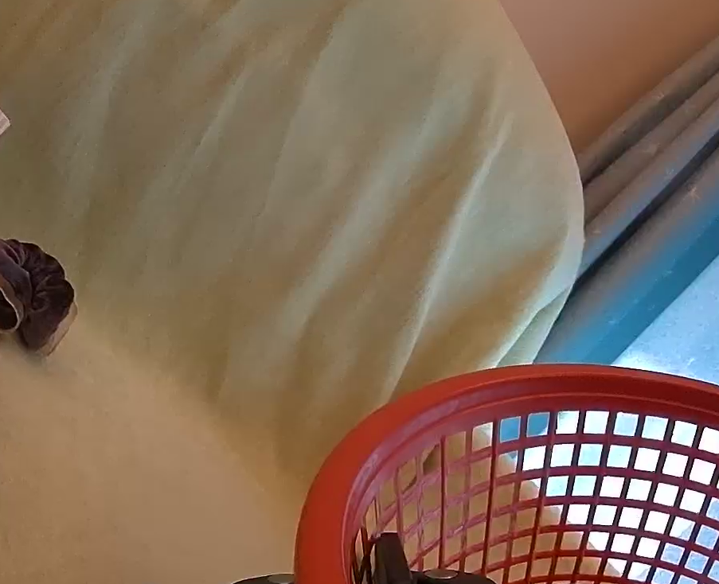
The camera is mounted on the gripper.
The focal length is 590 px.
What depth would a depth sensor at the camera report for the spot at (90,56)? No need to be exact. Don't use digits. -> Thirty-one centimetres
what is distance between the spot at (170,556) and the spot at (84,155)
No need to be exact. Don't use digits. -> Twenty-five centimetres
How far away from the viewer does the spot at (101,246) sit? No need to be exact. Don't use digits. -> Thirty-six centimetres
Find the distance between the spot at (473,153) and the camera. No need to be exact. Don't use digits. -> Forty-five centimetres
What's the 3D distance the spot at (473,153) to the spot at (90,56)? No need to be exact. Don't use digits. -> Twenty-nine centimetres
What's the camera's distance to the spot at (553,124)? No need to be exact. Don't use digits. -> Forty-nine centimetres
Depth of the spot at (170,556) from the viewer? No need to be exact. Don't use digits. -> Twenty-three centimetres
